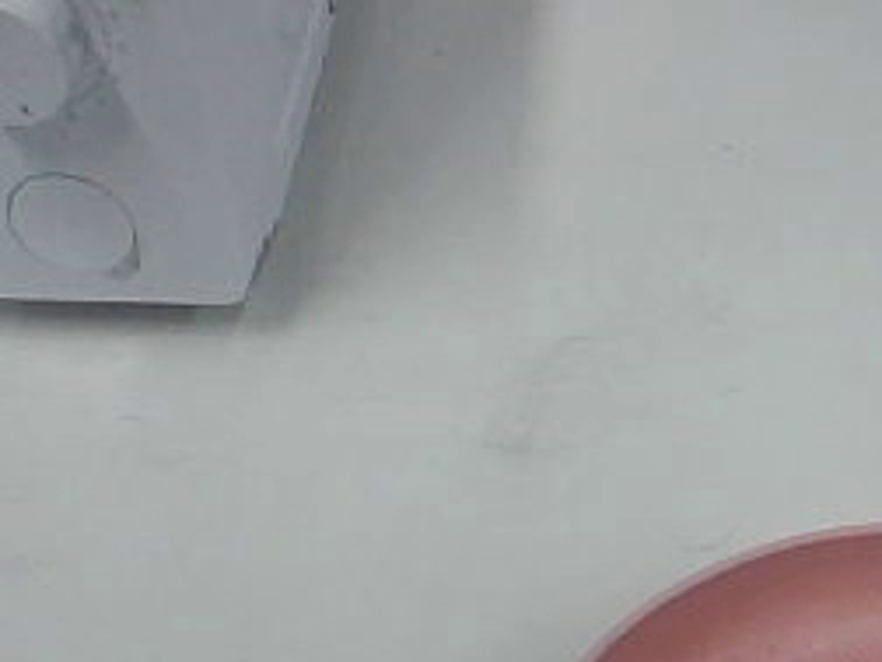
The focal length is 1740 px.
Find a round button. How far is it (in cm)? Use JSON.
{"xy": [68, 222], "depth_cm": 50.3}
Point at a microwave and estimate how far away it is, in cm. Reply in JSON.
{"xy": [5, 19], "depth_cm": 43.8}
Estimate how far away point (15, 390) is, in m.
0.524
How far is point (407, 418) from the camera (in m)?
0.516
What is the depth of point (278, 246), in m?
0.571
